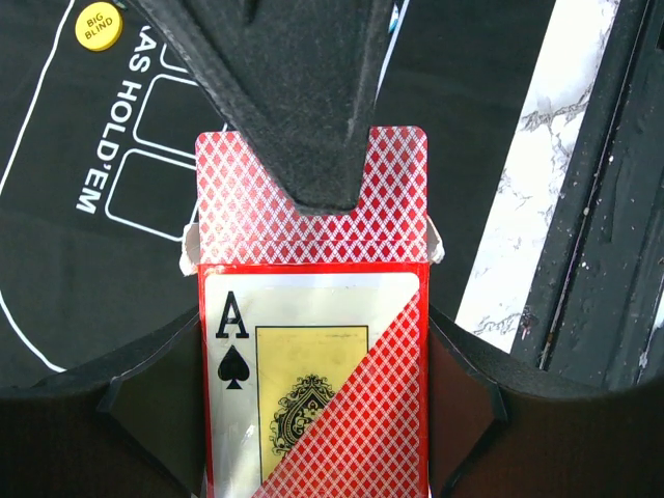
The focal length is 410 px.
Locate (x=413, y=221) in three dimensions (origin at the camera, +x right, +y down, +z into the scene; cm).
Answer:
(2.1, -0.9, 11.0)

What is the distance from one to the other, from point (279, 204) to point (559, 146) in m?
0.303

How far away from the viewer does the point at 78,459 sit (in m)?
0.062

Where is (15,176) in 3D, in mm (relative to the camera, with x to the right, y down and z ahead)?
(-329, -79, 413)

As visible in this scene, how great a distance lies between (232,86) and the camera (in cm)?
6.6

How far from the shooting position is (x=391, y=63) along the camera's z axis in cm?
36.0

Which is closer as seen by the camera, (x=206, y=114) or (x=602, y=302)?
(x=602, y=302)

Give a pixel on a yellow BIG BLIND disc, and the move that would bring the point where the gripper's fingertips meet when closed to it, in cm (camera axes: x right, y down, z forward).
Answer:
[98, 24], offset (-23.7, -25.4, 26.2)

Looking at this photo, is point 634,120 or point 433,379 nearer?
point 433,379

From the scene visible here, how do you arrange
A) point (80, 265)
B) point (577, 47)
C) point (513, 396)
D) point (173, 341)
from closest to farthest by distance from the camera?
1. point (513, 396)
2. point (173, 341)
3. point (577, 47)
4. point (80, 265)

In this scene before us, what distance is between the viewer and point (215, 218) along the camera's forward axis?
11.3 cm

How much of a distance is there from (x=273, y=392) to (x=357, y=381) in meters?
0.023

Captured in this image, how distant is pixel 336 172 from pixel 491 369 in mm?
49

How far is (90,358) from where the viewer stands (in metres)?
0.377

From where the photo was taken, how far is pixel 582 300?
31.6cm

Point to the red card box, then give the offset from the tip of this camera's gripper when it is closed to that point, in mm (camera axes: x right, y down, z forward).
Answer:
(259, 239), offset (-14, -23, -37)

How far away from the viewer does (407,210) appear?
0.362 ft

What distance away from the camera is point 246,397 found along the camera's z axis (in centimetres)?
11.3

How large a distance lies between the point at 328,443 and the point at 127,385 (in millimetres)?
59
